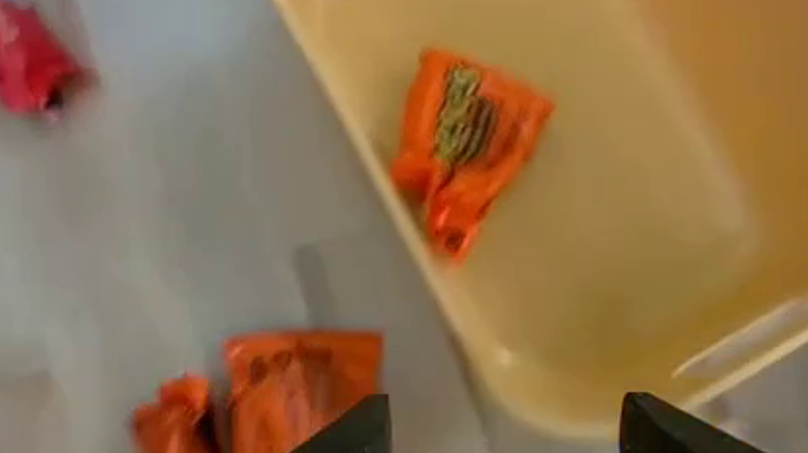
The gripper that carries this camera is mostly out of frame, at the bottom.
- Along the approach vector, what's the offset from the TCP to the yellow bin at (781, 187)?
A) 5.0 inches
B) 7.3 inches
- A
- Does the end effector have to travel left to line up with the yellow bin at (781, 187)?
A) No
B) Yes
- A
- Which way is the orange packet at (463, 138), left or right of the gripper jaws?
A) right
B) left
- B
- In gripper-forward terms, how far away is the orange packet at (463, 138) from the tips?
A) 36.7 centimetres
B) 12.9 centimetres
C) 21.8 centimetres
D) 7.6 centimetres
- B
